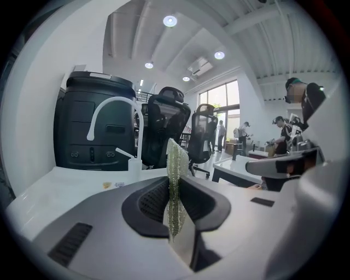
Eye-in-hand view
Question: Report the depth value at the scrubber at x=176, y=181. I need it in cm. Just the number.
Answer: 9.7

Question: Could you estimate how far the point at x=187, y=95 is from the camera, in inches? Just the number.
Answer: 254.5

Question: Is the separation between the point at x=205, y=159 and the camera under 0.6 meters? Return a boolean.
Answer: False

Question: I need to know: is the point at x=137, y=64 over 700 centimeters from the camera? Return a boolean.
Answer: False

